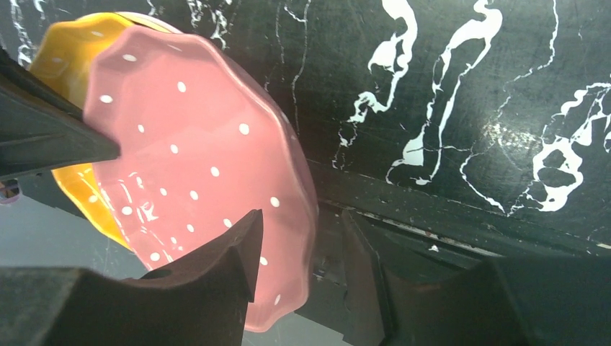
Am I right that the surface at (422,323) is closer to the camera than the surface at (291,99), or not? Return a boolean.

true

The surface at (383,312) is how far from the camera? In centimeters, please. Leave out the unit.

7.5

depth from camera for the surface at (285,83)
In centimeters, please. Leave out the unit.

21.3

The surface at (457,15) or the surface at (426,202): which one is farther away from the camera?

surface at (426,202)

